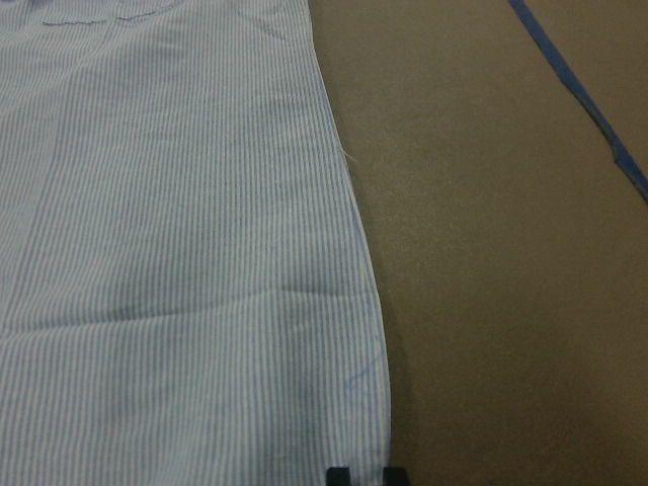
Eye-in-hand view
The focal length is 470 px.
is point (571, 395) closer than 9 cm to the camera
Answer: no
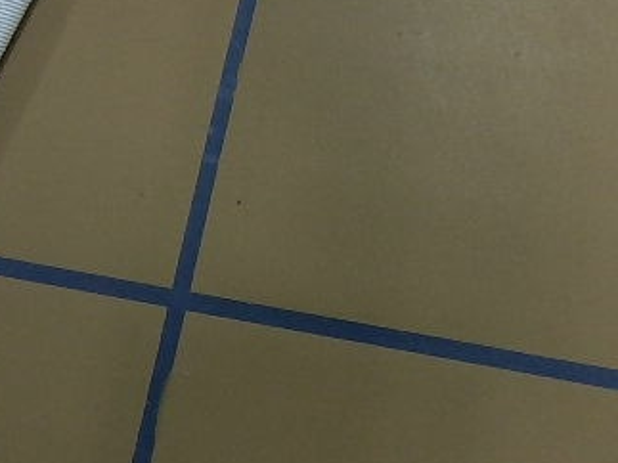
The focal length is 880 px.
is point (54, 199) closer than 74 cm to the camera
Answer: yes
